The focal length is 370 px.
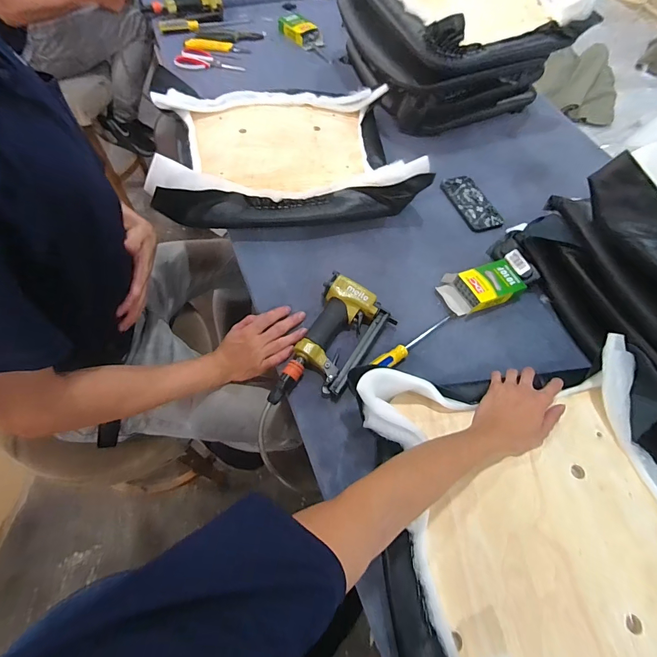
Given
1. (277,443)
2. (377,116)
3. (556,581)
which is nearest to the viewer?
(556,581)

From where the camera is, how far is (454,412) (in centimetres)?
57.5

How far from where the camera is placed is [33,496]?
47.84 inches

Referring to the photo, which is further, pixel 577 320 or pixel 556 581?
pixel 577 320

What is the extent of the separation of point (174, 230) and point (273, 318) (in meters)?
1.484

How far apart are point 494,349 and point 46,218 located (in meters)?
0.685

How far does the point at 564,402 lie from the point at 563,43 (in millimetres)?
836

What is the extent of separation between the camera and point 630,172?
53.1 centimetres

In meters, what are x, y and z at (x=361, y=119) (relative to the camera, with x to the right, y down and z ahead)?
(0.084, -0.531, 0.939)

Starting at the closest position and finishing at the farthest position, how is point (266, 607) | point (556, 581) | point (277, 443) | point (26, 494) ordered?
point (266, 607)
point (556, 581)
point (277, 443)
point (26, 494)

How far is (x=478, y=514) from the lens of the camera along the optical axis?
492mm

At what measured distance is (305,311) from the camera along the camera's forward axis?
70.8cm

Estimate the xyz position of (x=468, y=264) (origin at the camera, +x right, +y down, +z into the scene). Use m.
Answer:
(0.290, -0.132, 0.766)

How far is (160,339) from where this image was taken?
2.430 feet

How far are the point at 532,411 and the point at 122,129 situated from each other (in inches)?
76.90

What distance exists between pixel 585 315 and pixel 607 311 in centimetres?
4.3

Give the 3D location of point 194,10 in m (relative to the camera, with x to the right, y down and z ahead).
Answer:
(-0.447, -1.064, 1.235)

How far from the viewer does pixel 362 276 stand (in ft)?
2.510

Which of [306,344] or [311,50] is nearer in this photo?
[306,344]

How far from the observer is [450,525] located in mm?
483

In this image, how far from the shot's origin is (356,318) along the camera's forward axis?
0.664 meters

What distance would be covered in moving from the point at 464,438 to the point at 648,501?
0.986ft

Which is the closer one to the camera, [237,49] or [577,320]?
[577,320]
